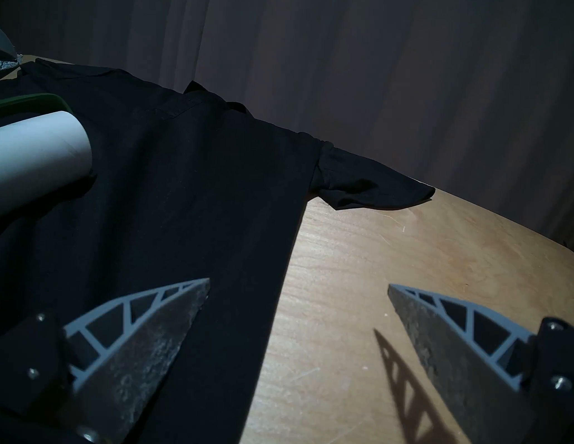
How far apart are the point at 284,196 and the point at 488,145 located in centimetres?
91.2

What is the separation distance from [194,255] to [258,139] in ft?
0.656

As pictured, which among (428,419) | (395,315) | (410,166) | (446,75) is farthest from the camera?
(410,166)

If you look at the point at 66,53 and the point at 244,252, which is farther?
the point at 66,53

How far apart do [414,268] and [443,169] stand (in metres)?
0.859

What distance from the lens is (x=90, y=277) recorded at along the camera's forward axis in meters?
0.112

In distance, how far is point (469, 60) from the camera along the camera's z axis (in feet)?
2.340

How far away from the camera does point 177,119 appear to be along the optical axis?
0.283 m

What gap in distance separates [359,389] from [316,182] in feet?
0.580

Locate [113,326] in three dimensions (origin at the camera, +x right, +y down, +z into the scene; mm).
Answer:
(-49, 29, 72)

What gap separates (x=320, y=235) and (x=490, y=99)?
900 mm

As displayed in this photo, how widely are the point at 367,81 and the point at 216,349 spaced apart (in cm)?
97.5

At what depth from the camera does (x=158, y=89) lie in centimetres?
39.0

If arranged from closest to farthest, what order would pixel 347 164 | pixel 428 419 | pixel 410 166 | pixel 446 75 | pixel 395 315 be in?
pixel 428 419 → pixel 395 315 → pixel 347 164 → pixel 446 75 → pixel 410 166

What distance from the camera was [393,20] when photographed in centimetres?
75.6

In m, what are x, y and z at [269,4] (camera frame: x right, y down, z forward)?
(-0.066, -0.740, 0.823)

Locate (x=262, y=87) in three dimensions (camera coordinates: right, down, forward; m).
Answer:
(-0.093, -0.499, 0.965)

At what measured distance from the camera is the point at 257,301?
0.128 metres

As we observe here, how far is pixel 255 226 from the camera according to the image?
0.566 feet

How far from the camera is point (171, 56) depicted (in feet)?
3.164

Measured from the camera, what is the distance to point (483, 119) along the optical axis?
2.505 feet

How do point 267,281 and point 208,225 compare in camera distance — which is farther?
point 208,225

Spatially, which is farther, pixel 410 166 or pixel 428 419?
pixel 410 166
